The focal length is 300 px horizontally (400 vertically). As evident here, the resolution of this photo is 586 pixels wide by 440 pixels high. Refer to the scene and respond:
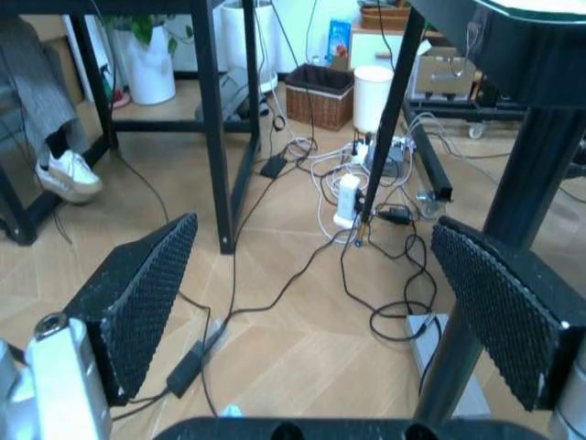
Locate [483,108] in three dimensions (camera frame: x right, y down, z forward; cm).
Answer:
(118.9, -52.5, 182.6)

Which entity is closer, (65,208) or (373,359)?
(373,359)

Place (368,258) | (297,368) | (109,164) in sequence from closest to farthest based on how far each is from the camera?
(297,368) < (368,258) < (109,164)

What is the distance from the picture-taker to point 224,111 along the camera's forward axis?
189.9 centimetres

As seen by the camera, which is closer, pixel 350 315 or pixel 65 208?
pixel 350 315

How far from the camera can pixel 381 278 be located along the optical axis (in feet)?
3.677

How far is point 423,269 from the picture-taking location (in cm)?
114.9

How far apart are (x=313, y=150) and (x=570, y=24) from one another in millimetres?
1615

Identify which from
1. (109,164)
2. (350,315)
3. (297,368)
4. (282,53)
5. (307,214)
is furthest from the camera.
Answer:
(282,53)

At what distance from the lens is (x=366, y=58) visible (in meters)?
2.181

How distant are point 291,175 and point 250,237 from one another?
0.442 meters

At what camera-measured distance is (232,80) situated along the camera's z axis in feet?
6.519

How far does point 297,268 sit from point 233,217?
323mm

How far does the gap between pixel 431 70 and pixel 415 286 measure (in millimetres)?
1368

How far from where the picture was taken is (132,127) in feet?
5.681

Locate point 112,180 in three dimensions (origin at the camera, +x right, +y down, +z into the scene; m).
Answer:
(-0.950, -0.167, 1.566)

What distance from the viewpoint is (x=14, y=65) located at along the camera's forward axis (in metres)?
1.041

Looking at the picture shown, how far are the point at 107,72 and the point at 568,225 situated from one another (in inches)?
112.77

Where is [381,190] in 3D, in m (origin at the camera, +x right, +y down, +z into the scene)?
(0.454, -0.120, 1.501)

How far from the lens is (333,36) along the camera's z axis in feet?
7.474

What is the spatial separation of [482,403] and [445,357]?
51.3 centimetres

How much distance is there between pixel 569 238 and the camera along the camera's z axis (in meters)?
1.268

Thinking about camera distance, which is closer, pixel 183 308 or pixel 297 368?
pixel 297 368
